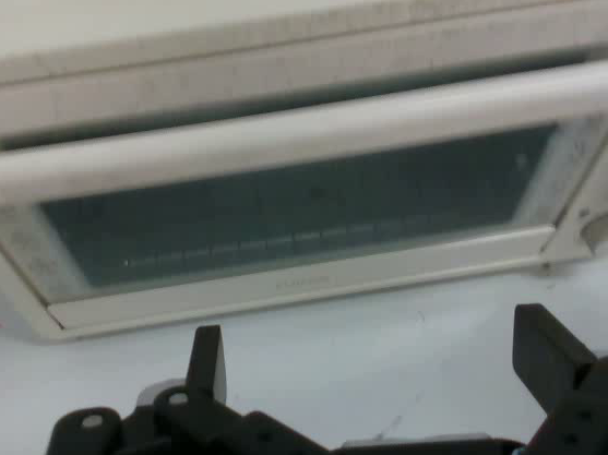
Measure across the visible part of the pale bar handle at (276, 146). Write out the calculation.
True size ≈ 2.3 cm
Endpoints: (271, 114), (279, 165)
Apparent size = √((279 − 271)² + (165 − 114)²) = 52 px
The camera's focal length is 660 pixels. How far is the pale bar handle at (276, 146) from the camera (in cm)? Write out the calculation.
Depth = focal length × true size ÷ apparent size = 660 × 2.3 ÷ 52 = 29.2 cm
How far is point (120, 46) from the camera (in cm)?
29.5
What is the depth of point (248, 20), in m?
0.294
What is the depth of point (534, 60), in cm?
33.6
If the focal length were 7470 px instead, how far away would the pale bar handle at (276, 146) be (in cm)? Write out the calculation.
Depth = focal length × true size ÷ apparent size = 7470 × 2.3 ÷ 52 = 330.4 cm
